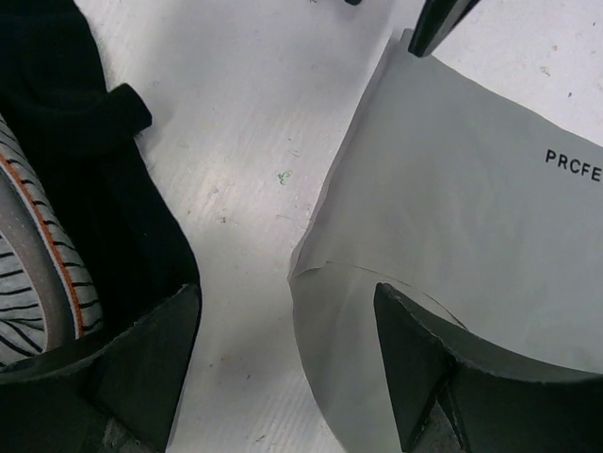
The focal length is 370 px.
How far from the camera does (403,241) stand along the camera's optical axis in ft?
0.60

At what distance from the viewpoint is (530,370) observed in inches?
2.59

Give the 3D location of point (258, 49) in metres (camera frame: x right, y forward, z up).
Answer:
(-0.023, 0.169, 0.083)

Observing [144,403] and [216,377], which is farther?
[216,377]

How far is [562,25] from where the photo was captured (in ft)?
0.67

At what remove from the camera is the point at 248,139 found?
0.550 feet

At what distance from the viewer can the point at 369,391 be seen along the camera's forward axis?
17.7cm

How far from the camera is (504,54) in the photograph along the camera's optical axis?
0.20m

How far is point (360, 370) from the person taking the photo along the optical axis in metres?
0.18

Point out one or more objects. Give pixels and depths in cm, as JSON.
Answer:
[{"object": "cloth", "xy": [137, 217], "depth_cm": 14.1}, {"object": "pinstriped garment", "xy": [28, 283], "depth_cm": 10.2}]

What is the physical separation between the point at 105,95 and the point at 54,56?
25mm

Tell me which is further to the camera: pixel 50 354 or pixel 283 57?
pixel 283 57

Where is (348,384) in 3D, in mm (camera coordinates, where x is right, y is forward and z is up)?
(19, 175, -74)

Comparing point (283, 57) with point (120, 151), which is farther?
point (283, 57)

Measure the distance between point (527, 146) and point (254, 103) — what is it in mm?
148

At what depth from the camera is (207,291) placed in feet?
0.53

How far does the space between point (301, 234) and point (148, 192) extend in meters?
0.07

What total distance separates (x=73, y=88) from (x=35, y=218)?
0.210 feet
